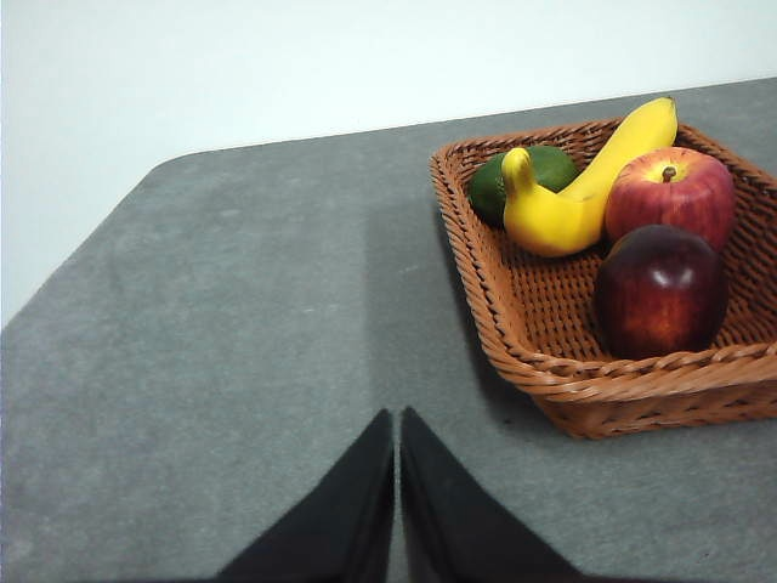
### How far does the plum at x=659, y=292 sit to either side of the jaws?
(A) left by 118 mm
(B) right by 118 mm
(B)

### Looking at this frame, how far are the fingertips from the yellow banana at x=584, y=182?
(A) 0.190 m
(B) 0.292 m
(B)

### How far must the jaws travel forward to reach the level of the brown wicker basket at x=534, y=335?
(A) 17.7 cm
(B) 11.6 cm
(A)

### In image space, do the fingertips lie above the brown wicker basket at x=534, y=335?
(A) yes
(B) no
(B)

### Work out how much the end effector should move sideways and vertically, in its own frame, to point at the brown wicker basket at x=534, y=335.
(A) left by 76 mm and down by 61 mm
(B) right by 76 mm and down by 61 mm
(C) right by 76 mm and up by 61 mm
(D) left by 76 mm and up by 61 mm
(B)

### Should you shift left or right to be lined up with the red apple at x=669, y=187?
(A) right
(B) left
(A)

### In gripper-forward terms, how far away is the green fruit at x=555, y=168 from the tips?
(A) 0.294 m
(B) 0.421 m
(A)

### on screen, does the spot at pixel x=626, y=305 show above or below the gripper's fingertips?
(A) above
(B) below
(A)

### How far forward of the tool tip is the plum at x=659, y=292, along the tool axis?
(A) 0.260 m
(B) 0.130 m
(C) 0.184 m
(B)

